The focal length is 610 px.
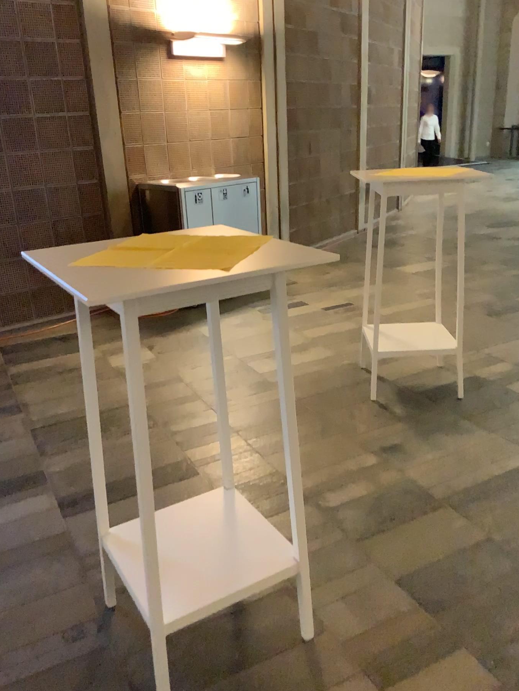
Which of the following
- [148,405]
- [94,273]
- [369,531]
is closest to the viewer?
[94,273]

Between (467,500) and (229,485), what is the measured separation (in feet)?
3.39

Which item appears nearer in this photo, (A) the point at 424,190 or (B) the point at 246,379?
(A) the point at 424,190

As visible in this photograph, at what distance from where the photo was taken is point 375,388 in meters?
3.44

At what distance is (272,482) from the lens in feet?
8.83

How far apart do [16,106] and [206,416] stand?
9.46ft

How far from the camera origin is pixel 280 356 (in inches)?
61.5

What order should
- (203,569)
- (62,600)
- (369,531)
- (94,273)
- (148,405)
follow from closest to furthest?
(94,273) < (203,569) < (62,600) < (369,531) < (148,405)

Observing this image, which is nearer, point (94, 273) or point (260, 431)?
point (94, 273)

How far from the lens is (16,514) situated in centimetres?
253

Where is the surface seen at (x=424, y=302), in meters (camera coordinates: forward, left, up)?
(4.81, -1.30, 0.34)

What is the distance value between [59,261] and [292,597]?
132 cm

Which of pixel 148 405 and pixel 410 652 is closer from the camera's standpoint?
pixel 410 652

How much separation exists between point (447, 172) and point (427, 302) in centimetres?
193

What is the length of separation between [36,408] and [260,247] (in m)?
2.42

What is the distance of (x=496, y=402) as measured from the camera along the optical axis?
3.26m

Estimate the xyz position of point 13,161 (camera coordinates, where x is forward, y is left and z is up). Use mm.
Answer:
(4519, 1814, 1360)

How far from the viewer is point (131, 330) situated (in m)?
1.29

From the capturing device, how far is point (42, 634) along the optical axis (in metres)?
1.92

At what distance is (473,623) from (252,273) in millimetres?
1324

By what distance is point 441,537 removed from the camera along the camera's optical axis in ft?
7.44

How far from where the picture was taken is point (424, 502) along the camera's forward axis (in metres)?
2.47

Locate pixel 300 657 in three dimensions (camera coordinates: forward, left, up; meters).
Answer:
(1.79, -0.12, -0.91)
